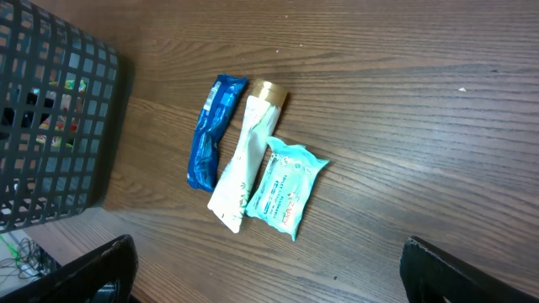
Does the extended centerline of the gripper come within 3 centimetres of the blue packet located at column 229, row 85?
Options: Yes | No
No
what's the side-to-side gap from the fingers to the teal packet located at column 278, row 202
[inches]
right: 0.5 inches
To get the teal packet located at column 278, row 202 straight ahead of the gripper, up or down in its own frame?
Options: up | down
down
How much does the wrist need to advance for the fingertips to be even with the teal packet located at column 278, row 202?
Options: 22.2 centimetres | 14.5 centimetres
22.2 centimetres
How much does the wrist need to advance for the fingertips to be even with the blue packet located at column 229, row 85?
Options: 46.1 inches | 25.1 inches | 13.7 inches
13.7 inches
